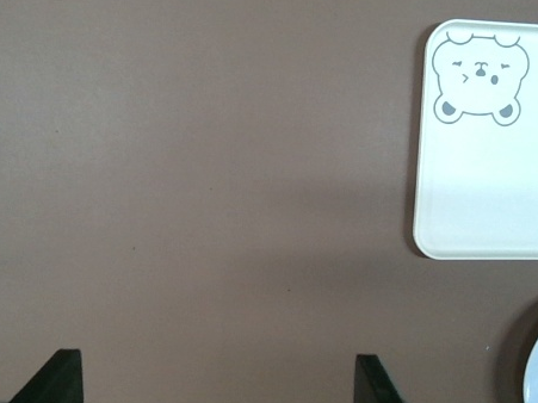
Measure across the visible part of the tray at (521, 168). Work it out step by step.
Actual span ≈ 26.8 cm
Edge pixels: (519, 257), (521, 23)
Span in pixels = √((521 - 519)² + (257 - 23)²) = 234 px
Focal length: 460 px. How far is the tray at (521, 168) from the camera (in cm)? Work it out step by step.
Depth = focal length · actual span / span in pixels = 460 · 26.8 / 234 = 52.7 cm
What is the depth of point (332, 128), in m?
0.511
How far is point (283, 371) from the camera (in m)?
0.536
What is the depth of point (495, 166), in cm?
53.0
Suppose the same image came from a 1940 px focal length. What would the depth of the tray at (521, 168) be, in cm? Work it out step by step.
Depth = focal length · actual span / span in pixels = 1940 · 26.8 / 234 = 222.2 cm
